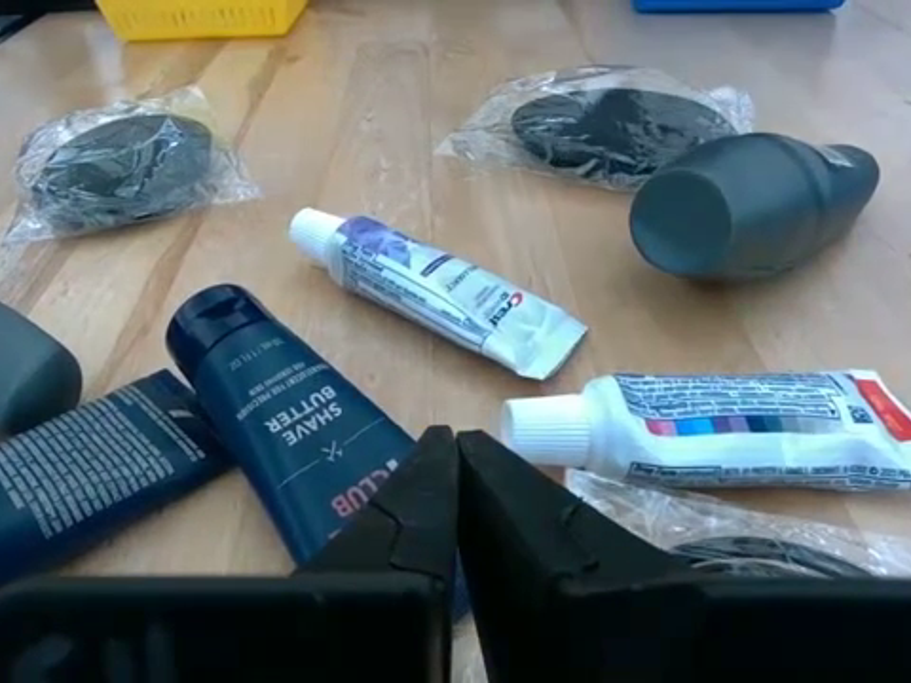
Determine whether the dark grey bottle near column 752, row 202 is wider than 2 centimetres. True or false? True
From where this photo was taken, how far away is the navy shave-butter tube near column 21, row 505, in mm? About 137 millimetres.
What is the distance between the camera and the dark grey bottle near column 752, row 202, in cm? Somewhere near 17.1 centimetres.
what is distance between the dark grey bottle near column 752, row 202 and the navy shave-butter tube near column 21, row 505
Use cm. About 20.1 centimetres apart.
